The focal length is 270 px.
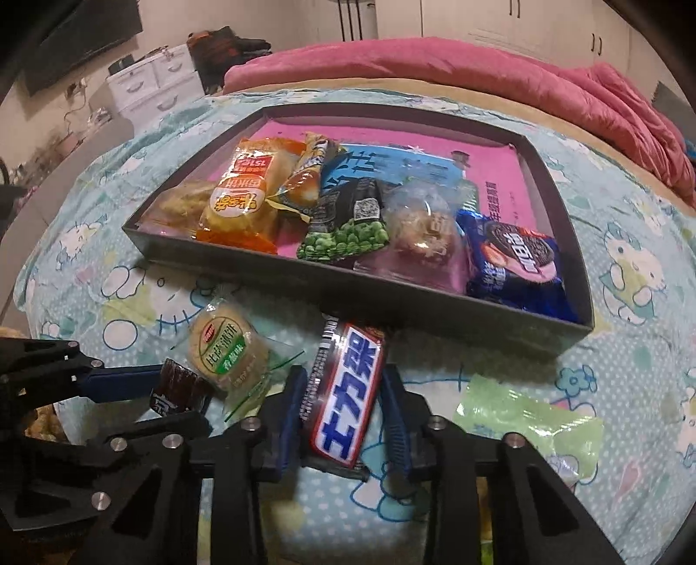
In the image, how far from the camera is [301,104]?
0.244 m

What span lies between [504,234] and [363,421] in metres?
0.115

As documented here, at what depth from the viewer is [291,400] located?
0.294ft

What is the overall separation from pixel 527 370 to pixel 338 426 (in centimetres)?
9.7

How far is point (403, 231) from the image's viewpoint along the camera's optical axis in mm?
117

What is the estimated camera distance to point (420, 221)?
0.115 m

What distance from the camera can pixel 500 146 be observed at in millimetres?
205

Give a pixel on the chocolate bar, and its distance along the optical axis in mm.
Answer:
(348, 391), 99 mm

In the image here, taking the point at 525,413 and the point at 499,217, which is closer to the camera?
the point at 525,413

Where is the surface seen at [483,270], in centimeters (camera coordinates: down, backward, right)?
(-1.4, -10.3, 5.9)

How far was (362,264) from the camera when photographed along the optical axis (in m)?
0.123

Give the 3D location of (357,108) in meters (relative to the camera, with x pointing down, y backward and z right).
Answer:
(-0.213, -0.234, 0.013)

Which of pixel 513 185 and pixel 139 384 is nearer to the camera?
pixel 139 384

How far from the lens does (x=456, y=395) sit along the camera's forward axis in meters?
0.109

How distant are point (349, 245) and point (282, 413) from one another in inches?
3.27

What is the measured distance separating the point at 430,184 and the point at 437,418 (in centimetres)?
10.9

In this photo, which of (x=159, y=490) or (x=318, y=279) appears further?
(x=318, y=279)

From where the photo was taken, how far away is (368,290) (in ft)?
0.361
